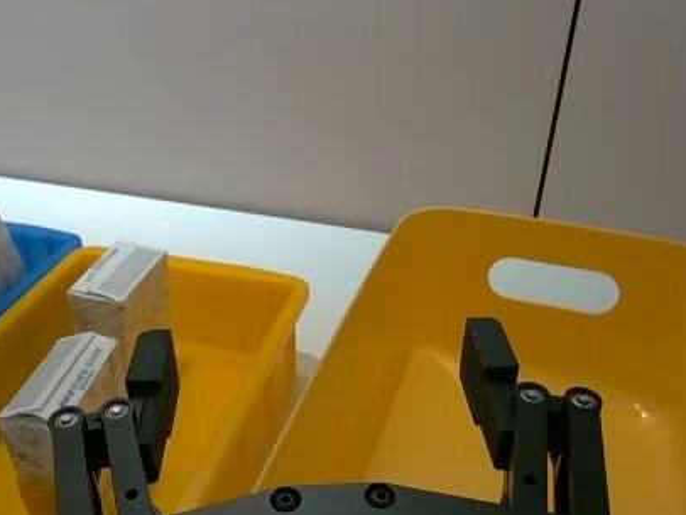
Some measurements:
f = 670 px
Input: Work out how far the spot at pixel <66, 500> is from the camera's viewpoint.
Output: 0.134 metres
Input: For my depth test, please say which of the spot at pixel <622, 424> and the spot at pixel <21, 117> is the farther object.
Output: the spot at pixel <21, 117>
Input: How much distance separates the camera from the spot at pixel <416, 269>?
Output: 0.449 metres
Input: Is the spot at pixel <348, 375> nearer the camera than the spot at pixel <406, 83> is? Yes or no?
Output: yes
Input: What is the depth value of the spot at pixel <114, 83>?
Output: 0.618 metres
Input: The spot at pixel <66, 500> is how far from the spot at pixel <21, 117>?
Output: 0.631 metres
